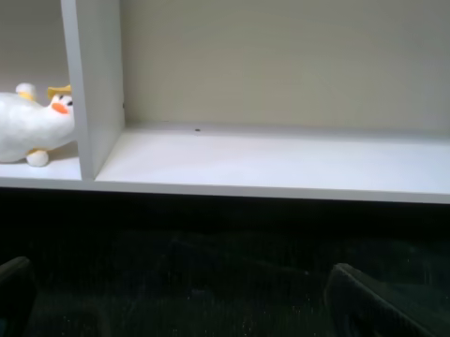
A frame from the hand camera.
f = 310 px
From the middle of the image, which direction, right or left, should a sideways sweep go so that it reaches the border having never met the white goose plush? right
Which direction in the picture, right or left, would the white goose plush travel if it were pushed directly away from the gripper? left
